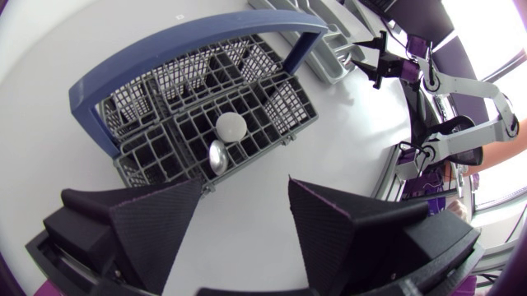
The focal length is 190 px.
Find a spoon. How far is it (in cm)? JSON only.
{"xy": [218, 160], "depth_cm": 15.2}
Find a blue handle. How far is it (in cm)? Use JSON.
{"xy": [191, 35], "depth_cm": 8.0}
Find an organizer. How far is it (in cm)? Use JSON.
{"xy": [151, 99], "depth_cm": 15.7}
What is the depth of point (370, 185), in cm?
38.4
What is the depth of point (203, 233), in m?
0.240
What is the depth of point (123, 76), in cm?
6.9
